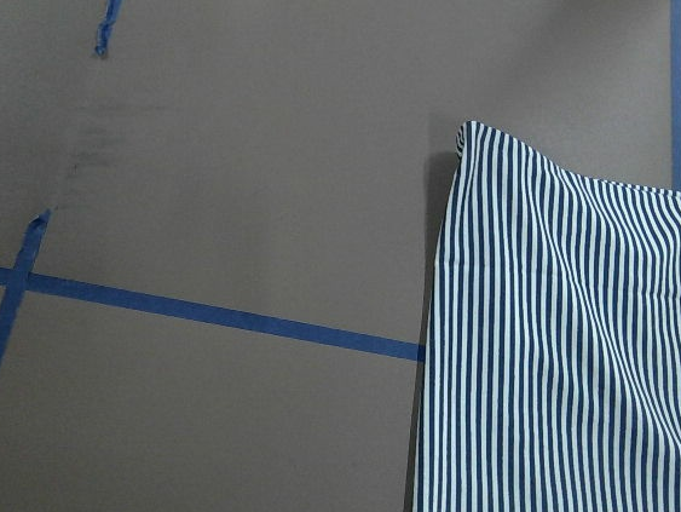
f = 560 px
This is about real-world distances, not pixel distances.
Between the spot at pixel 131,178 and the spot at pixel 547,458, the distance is twenty-nine centimetres.
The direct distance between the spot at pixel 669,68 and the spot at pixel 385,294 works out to twenty-eight centimetres.
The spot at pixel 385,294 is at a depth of thirty-four centimetres.
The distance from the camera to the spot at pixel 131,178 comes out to thirty-four centimetres.
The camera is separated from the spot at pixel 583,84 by forty centimetres.
